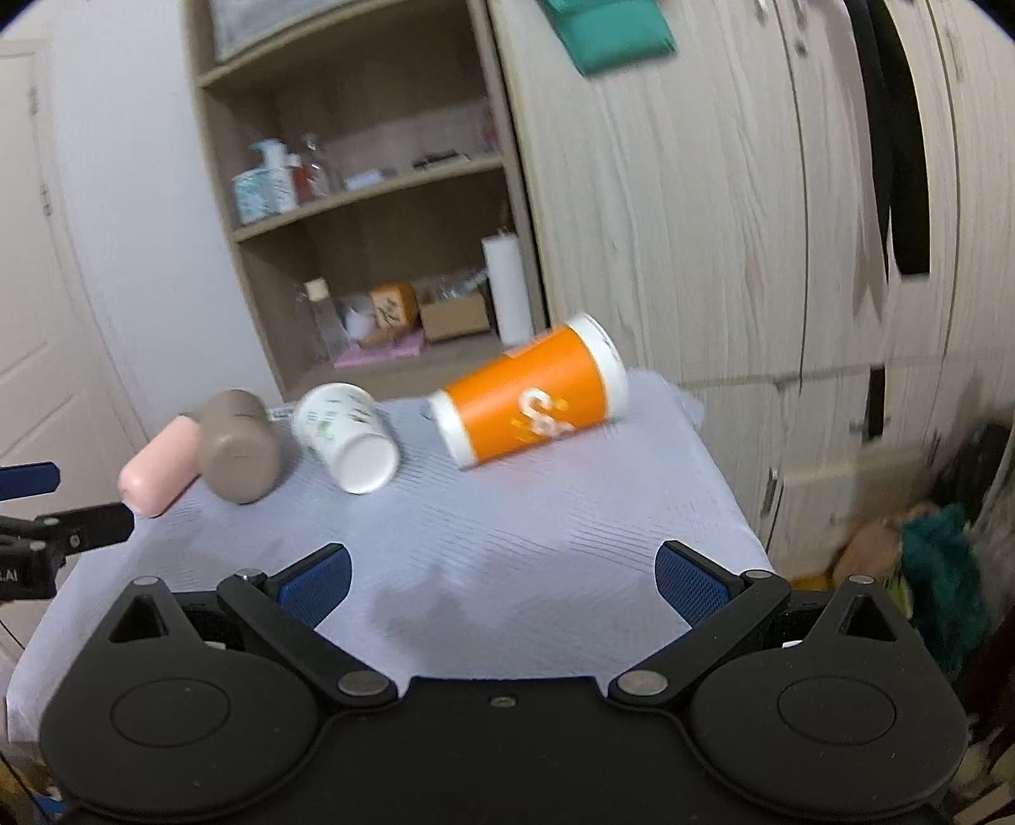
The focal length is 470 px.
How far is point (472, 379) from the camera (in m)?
0.344
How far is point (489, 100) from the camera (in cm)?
73.3
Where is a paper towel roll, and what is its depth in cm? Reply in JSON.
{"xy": [502, 250], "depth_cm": 69.7}
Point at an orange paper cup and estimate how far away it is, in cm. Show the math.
Position in the image: (565, 382)
Edges: (443, 440), (618, 356)
Size in the image = √((618 - 443)² + (440 - 356)²) = 194 px
Physical size ≈ 14.0 cm
Depth = focal length × physical size / size in the image = 470 × 14.0 / 194 = 33.9 cm
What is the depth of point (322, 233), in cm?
89.0
